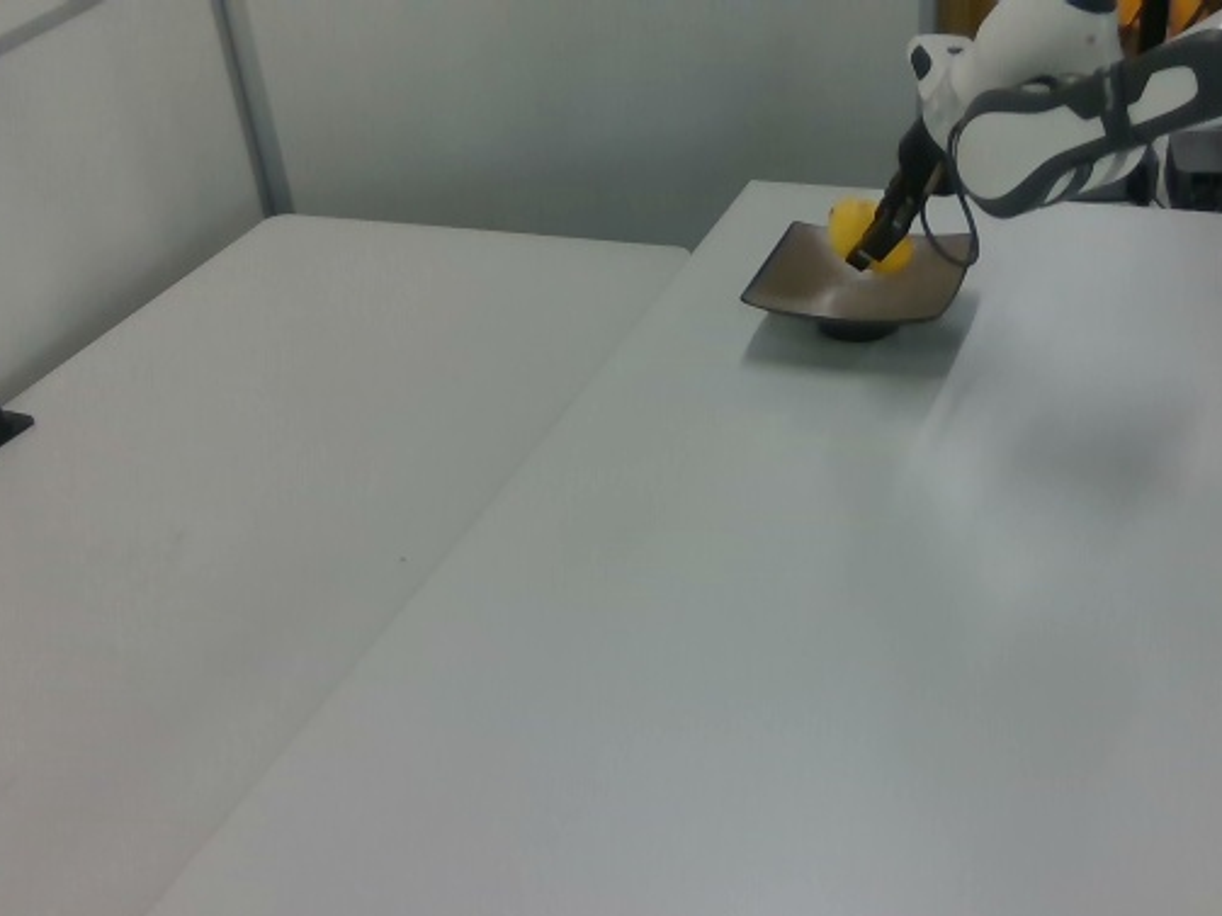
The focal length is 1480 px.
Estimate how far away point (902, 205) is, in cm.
140.3
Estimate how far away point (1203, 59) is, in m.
1.06
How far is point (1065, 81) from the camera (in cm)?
122.4
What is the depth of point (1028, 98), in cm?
116.9
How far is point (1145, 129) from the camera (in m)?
1.11
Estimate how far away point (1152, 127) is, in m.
1.10
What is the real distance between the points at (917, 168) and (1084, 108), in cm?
26.3
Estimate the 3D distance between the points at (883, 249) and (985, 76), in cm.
20.7
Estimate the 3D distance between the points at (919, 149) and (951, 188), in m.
0.05
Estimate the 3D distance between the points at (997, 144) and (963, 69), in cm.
15.1
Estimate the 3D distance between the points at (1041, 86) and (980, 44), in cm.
8.8
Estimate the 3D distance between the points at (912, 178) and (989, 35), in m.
0.16
